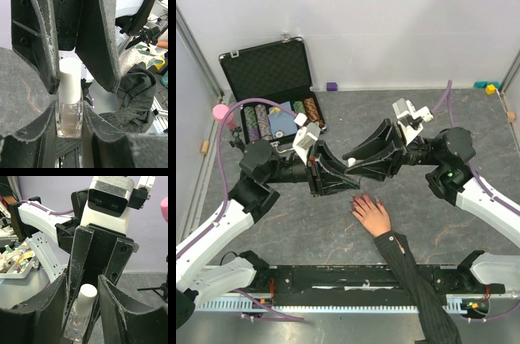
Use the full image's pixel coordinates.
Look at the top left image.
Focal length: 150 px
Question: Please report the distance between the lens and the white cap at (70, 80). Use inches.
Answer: I'd say 3.7in.

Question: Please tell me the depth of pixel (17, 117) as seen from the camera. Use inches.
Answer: That's 19.0in.

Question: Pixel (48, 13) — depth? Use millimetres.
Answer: That's 87mm.

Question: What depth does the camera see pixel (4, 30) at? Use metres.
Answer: Around 0.681m.

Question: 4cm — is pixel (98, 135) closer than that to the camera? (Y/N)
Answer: N

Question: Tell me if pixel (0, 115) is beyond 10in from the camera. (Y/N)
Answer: Y

